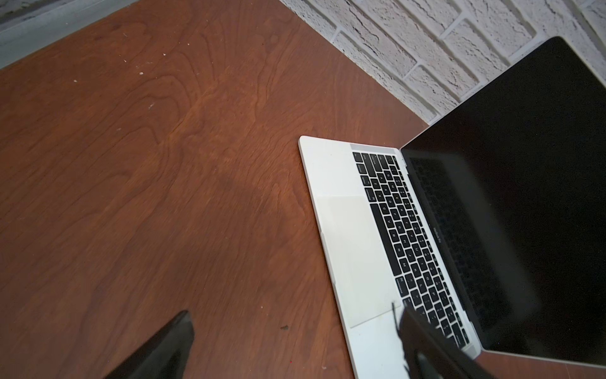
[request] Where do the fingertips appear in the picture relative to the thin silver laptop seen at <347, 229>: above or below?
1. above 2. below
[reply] 2
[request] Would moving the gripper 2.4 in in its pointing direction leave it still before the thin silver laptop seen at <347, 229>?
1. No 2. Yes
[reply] 2
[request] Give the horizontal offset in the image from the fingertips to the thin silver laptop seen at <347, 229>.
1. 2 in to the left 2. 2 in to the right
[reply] 2
